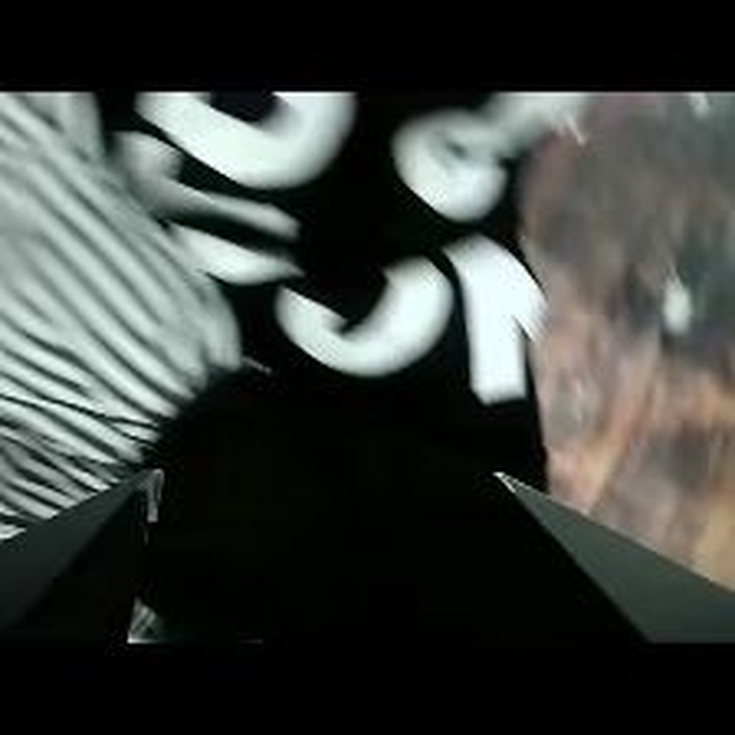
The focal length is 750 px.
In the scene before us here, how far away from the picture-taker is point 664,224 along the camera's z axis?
28.6 cm

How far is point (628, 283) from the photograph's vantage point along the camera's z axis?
11.45 inches

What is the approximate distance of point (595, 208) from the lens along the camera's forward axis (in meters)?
0.288

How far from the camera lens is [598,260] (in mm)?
291

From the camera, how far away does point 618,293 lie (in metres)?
0.292
